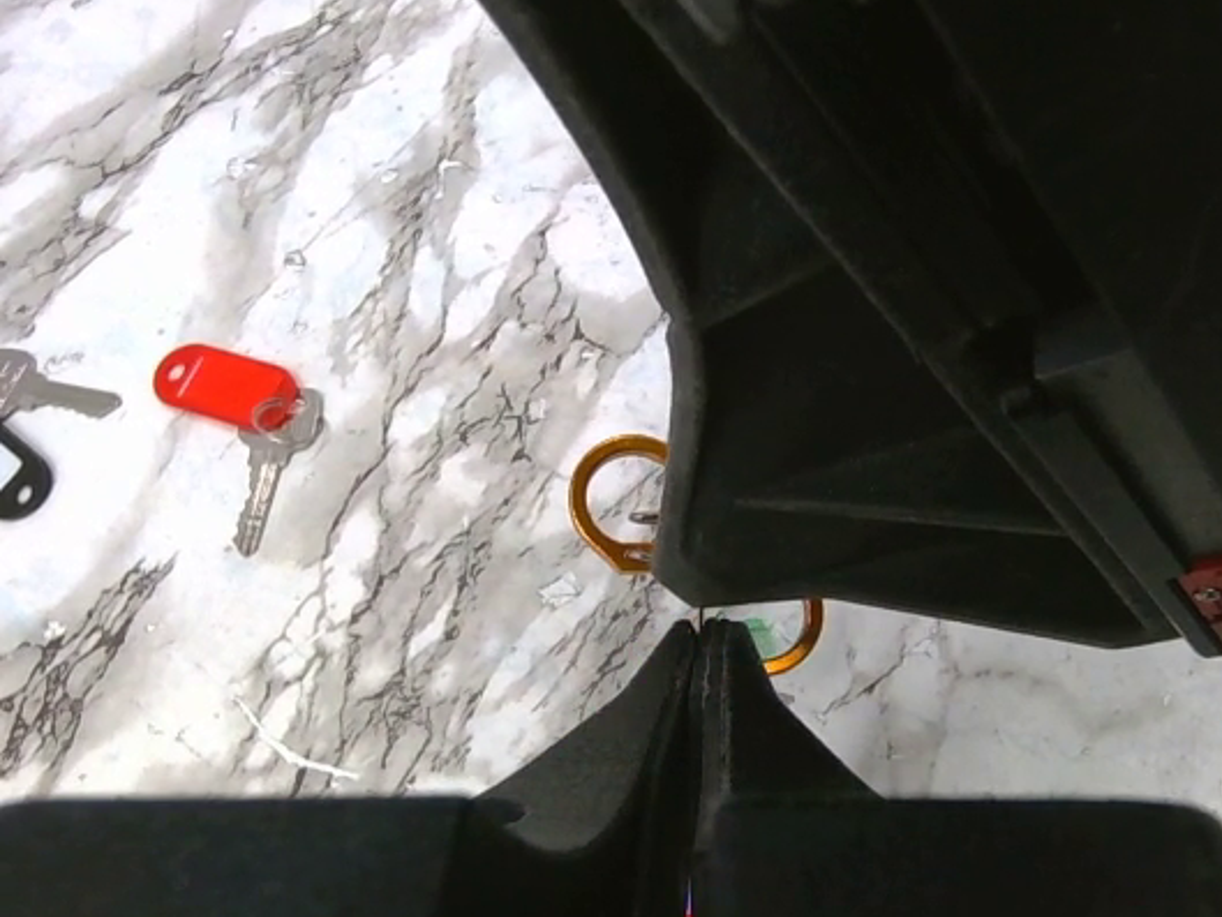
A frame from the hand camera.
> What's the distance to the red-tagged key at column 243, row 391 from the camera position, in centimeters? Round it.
27 cm
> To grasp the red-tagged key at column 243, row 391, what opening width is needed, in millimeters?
21 mm
